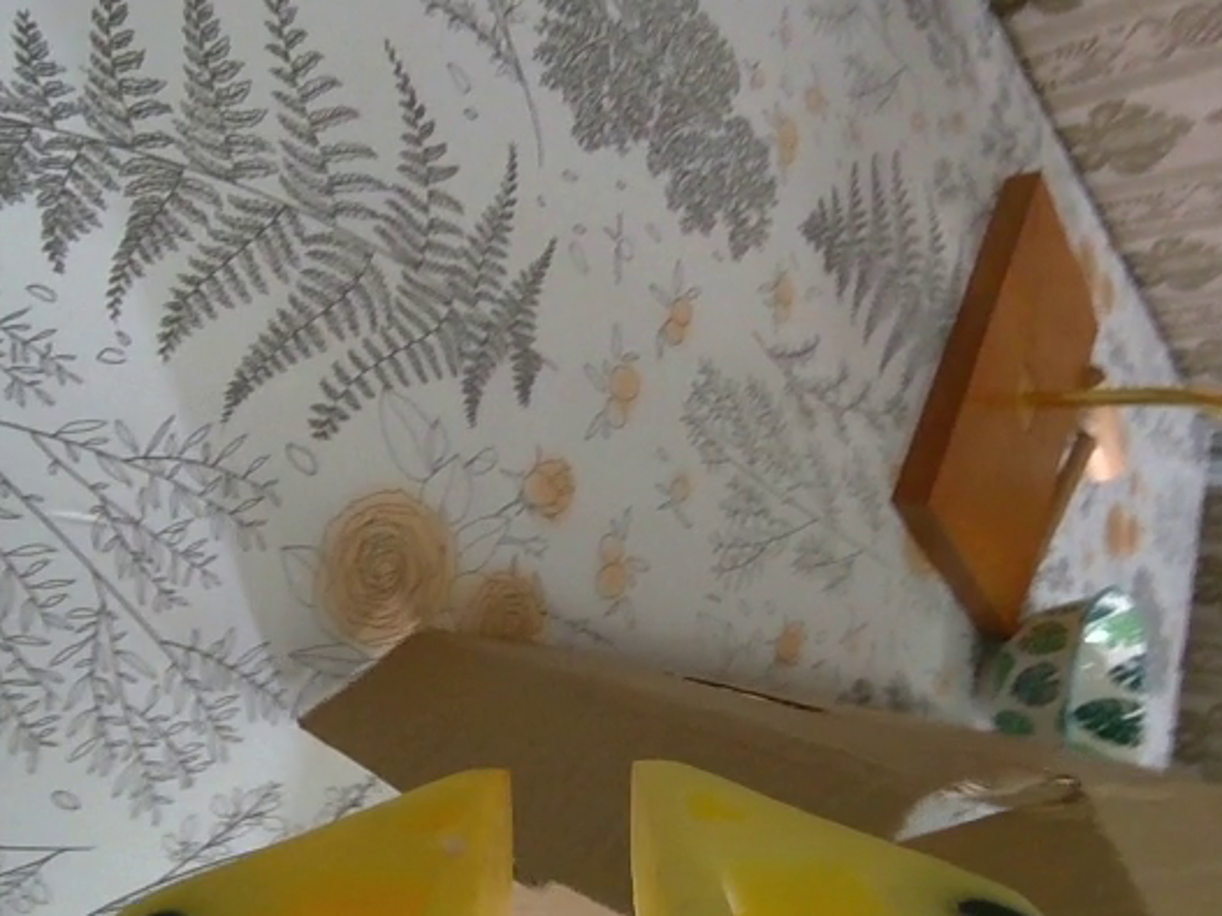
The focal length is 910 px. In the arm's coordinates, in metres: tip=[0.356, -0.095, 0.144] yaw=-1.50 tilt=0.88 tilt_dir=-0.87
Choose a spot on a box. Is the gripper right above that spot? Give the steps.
Box: pixel (1135, 859)
Spot straight below the gripper: (141, 658)
Error right in the picture ≈ 0.115 m
Error up in the picture ≈ -0.032 m
Picture right, in the arm's axes = (cos(yaw), sin(yaw)) = (cos(-1.50), sin(-1.50)) = (0.071, -0.997)
Picture up, in the arm's axes = (-sin(yaw), cos(yaw)) = (0.997, 0.071)
Move = error right × picture right + error up × picture up = 0.115 × (0.071, -0.997) + (-0.032) × (0.997, 0.071) = (-0.024, -0.117) m
New position = tip + move = (0.356, -0.095) + (-0.024, -0.117) = (0.332, -0.212) m
Length of the move = √((-0.024)² + (-0.117)²) = 0.119 m
Lined up (within 0.02 m)? 0.119 ≥ 0.02, so no
